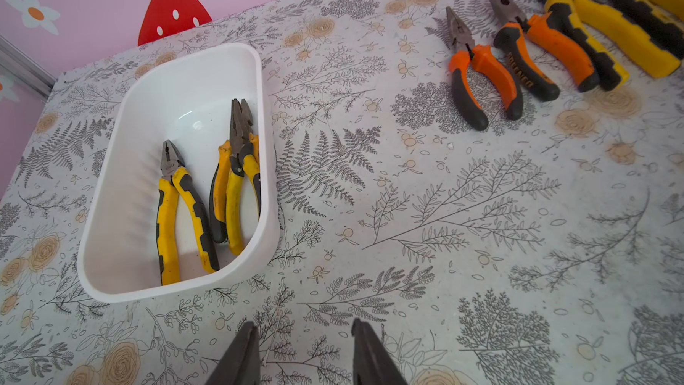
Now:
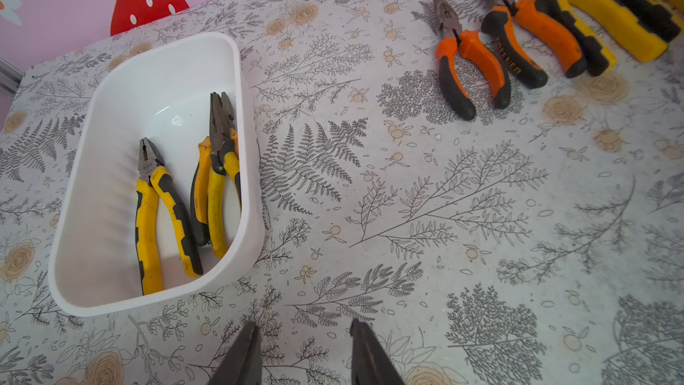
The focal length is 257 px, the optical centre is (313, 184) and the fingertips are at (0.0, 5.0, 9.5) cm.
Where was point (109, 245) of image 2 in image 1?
[132, 240]
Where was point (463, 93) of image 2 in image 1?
[476, 104]
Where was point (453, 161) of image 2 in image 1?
[465, 169]
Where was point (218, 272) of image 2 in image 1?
[234, 268]
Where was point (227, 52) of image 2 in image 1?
[249, 62]
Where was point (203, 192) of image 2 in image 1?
[222, 192]
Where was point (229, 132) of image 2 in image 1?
[248, 136]
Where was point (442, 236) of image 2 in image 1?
[454, 242]
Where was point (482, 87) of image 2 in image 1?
[494, 99]
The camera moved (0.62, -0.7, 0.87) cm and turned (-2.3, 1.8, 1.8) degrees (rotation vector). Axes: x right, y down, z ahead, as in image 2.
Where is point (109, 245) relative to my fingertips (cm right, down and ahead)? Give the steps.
Match in image 1: (132, 240)
Lens distortion: small
Without the rotation = (132, 240) rotated by (2.3, -1.8, -1.8) degrees = (123, 236)
Shift in x = 123 - 109 = 14 px
Pixels from centre = 123 - 313 = -190 px
Depth = (focal length * move right - pixels from centre * move ahead) / shift = (257 * 0.62 - (-190) * 0.87) / 14 = (159.34 - (-165.3)) / 14 = 324.64 / 14 = 23.2 cm
Right of the camera ~ -18.4 cm
Down from the camera ~ 5.1 cm
From the fingertips = (right, down, depth) - fingertips = (-18.4, 5.1, 23.2) - (0.0, 5.0, 9.5) = (-18.4, 0.1, 13.7) cm
Would closing now pinch that exact spot? no
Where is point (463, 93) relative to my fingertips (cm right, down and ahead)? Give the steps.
Match in image 1: (476, 104)
Lens distortion: small
Without the rotation = (476, 104) rotated by (2.3, -1.8, -1.8) degrees = (464, 89)
Shift in y = 89 - 93 = -4 px, too small to triangulate
Depth ~ 22.8 cm
Right of the camera ~ 13.4 cm
Down from the camera ~ -7.6 cm
From the fingertips = (right, down, depth) - fingertips = (13.4, -7.6, 22.8) - (0.0, 5.0, 9.5) = (13.4, -12.6, 13.3) cm
Would closing now pinch that exact spot? no
